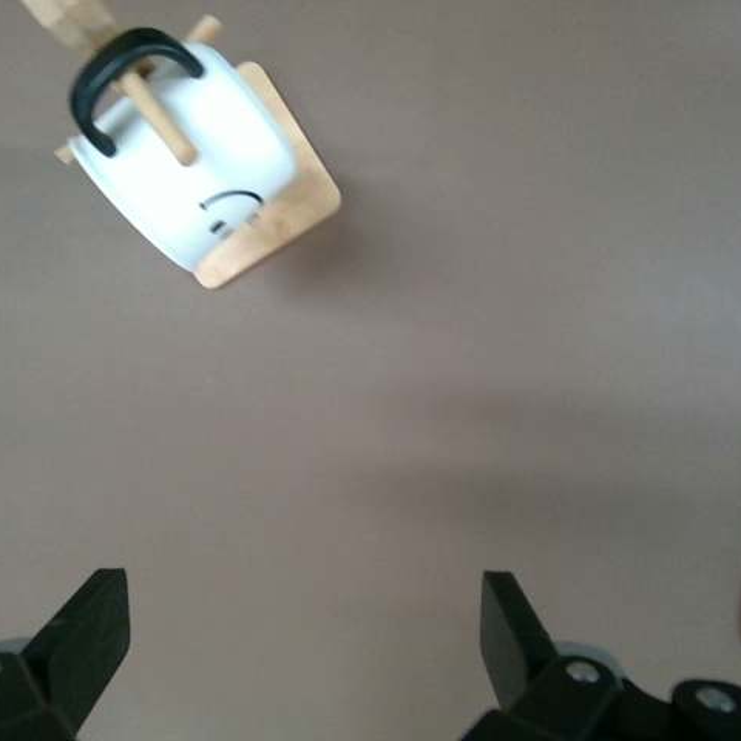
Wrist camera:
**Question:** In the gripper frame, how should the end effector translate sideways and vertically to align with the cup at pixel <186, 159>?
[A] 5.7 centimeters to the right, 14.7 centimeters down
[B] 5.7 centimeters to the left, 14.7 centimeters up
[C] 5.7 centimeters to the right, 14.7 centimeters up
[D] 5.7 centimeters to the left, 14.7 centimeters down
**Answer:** [B] 5.7 centimeters to the left, 14.7 centimeters up

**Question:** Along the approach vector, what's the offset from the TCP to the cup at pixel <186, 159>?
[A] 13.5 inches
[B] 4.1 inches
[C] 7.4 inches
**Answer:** [B] 4.1 inches

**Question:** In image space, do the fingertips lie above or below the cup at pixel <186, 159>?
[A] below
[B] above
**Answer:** [A] below

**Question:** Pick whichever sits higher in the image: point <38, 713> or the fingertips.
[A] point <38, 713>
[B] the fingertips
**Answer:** [B] the fingertips

